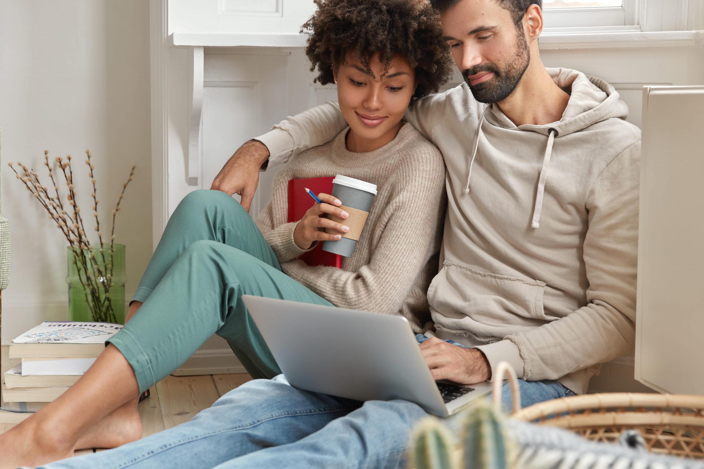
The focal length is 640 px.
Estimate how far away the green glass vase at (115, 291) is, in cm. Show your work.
Edges: (93, 245), (93, 320)
Physical size: about 25.8 cm
Apparent size = 320 - 245 = 75 px
Depth = focal length * physical size / apparent size = 640 * 25.8 / 75 = 220.2 cm
